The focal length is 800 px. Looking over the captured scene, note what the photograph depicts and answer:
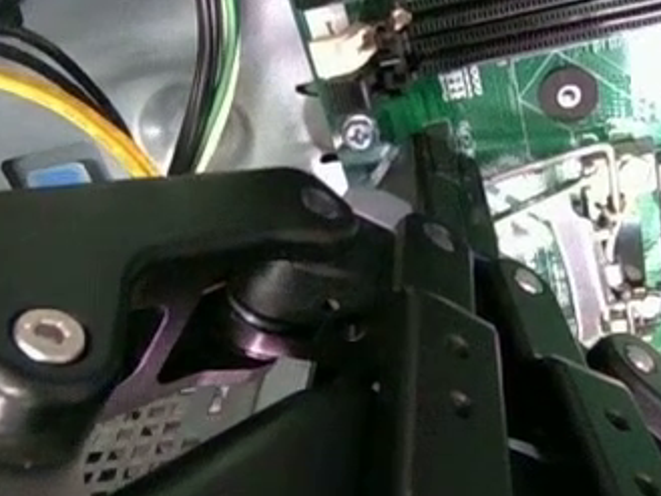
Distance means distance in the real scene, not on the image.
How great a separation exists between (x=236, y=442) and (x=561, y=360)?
48 mm

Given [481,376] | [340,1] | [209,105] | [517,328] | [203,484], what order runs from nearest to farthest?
1. [203,484]
2. [481,376]
3. [517,328]
4. [340,1]
5. [209,105]

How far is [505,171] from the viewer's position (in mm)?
170

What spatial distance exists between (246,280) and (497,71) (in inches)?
3.13

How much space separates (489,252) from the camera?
13.1 centimetres

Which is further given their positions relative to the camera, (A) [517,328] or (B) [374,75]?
(B) [374,75]

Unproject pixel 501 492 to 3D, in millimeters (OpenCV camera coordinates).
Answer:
(16, 23, 74)

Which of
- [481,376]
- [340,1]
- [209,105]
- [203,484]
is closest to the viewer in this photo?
[203,484]

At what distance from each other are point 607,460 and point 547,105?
0.093 meters

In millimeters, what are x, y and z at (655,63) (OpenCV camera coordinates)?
(64, -36, 153)

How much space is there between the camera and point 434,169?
0.149m

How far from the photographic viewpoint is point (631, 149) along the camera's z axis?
0.529 feet

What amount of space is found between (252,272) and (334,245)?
0.037ft

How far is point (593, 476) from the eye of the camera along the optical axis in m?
0.083

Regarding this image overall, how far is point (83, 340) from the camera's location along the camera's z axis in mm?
73

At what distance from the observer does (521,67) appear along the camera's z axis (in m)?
0.157

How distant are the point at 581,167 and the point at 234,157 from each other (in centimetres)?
7.9

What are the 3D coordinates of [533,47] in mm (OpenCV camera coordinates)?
(39, -38, 150)

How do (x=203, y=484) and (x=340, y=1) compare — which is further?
(x=340, y=1)

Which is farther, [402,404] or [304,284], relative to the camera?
[304,284]

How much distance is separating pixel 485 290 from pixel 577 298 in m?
0.070

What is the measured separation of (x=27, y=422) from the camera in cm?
6.9

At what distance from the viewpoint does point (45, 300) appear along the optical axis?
0.076 metres
